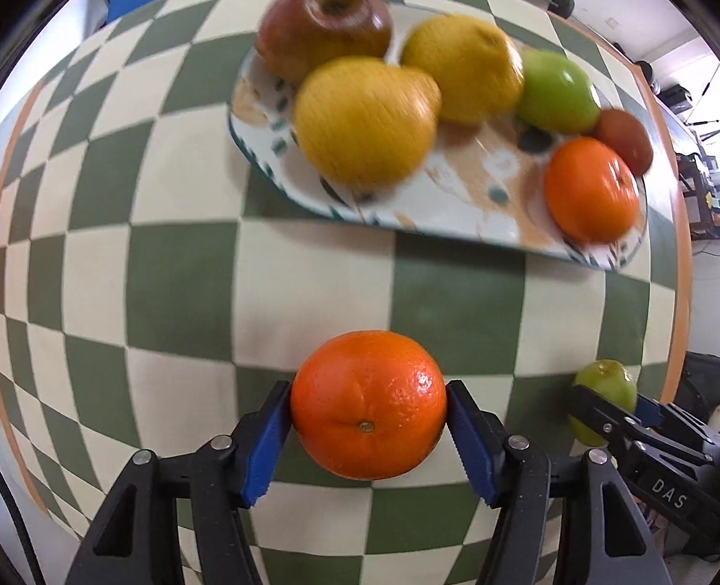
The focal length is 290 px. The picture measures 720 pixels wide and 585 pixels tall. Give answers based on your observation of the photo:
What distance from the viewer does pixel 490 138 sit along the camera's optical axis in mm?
138

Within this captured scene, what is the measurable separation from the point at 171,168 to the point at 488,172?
0.182 m

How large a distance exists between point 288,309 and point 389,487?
12.2cm

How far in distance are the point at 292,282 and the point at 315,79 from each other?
0.307 ft

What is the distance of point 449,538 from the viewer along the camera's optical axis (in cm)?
15.1

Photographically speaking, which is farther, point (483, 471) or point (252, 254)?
point (252, 254)

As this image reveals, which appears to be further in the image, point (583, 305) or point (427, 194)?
point (583, 305)

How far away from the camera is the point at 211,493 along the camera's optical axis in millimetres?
47

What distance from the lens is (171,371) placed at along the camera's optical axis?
5.37 inches

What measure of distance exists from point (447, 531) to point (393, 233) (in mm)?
210

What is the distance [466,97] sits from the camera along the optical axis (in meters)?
0.098

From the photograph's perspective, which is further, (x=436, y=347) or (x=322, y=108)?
(x=436, y=347)

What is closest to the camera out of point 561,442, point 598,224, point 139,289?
point 598,224

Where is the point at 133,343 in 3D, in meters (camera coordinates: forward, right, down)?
(0.134, -0.138, 0.029)

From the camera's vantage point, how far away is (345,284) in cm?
14.2

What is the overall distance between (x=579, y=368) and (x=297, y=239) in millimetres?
200

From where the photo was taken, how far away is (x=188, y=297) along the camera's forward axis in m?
0.137

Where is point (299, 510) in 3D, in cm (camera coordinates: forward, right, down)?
(14.3, -4.0, 13.7)

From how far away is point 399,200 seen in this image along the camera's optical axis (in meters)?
0.127

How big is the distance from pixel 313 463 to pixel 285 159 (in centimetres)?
16.0

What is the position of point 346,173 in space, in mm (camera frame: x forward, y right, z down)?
(95, -5, -41)

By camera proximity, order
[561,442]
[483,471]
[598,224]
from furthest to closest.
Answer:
[561,442]
[598,224]
[483,471]

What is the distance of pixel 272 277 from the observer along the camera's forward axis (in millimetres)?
140
